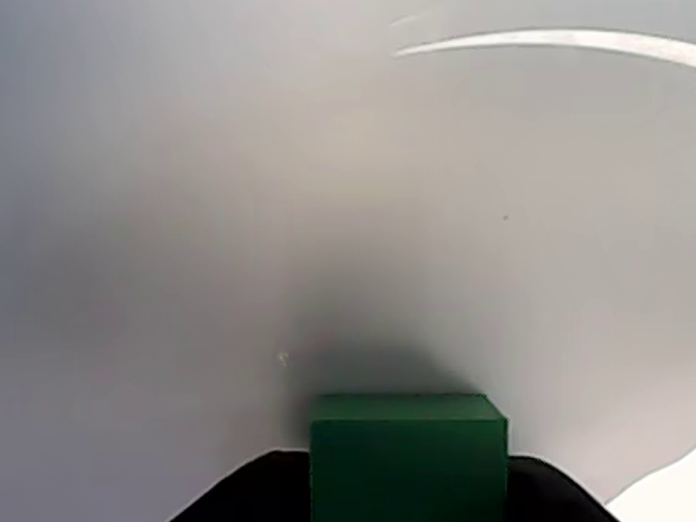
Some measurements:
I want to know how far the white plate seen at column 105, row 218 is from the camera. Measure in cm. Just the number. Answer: 10.7
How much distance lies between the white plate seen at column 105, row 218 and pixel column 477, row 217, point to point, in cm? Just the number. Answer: 4.4
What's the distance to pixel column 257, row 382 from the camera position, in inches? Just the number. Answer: 4.2
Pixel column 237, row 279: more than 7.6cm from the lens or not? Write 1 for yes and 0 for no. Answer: 1
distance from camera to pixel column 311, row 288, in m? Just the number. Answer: 0.108
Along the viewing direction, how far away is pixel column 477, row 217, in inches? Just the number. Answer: 4.3
